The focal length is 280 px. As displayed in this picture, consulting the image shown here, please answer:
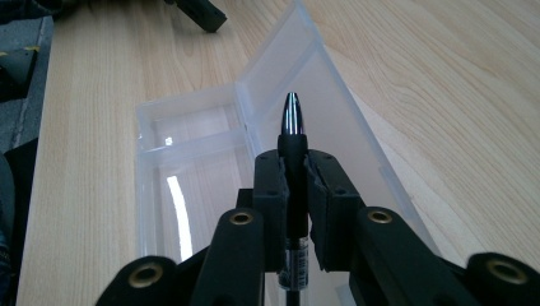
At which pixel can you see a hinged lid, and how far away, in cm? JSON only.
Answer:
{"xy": [319, 96], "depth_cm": 21.7}

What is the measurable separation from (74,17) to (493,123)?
393 millimetres

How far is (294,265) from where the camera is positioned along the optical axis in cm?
9.5

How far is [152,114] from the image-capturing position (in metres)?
0.213

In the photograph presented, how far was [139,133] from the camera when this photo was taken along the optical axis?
205 millimetres

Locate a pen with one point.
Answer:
(293, 120)

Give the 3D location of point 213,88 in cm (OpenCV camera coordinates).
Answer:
(-4.5, -5.2, 22.4)

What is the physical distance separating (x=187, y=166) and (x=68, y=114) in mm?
115

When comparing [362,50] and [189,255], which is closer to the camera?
[189,255]

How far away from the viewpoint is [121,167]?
0.191 meters

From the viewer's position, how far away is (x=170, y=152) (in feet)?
0.642

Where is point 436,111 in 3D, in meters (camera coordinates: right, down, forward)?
(0.123, -0.031, 0.204)

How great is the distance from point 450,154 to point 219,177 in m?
0.155

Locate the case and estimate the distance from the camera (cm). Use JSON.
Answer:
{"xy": [191, 172], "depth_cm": 18.7}

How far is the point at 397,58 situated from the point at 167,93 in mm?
195

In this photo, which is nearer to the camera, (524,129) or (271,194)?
(271,194)

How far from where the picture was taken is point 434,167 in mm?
181

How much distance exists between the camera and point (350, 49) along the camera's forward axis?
0.243 m

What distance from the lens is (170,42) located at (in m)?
0.258

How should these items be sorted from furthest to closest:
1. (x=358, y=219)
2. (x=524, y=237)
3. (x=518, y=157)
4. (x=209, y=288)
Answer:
(x=518, y=157) → (x=524, y=237) → (x=358, y=219) → (x=209, y=288)
